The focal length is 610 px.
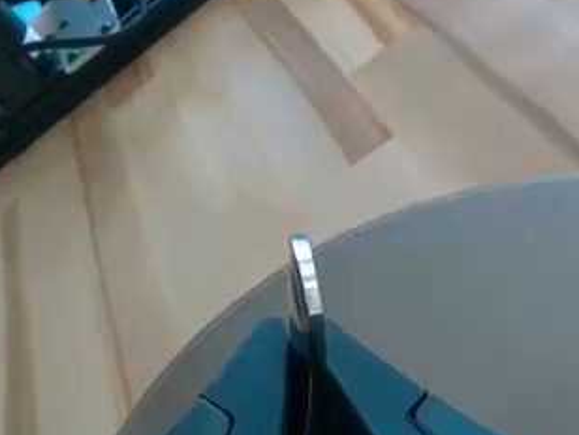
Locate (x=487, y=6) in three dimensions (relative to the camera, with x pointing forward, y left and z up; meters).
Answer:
(0.291, -0.090, 0.096)

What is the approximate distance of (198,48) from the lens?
393 mm

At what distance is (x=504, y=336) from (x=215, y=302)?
0.415 feet

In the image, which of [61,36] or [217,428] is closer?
[217,428]

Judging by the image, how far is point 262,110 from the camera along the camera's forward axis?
0.330 metres

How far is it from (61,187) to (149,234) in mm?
102

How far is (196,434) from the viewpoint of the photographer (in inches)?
2.53

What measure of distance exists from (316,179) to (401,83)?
60mm

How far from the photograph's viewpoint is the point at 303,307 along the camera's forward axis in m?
0.103

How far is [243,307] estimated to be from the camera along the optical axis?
0.267 metres

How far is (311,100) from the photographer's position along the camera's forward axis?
31.6cm

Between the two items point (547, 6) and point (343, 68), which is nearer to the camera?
point (547, 6)

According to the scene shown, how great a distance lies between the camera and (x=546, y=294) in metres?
0.209

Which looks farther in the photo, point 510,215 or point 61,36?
point 61,36

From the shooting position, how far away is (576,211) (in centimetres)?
21.9

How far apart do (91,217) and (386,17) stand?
0.649 feet

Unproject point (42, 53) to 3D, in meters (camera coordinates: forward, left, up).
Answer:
(0.418, 0.172, 0.113)

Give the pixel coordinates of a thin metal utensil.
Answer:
(301, 270)
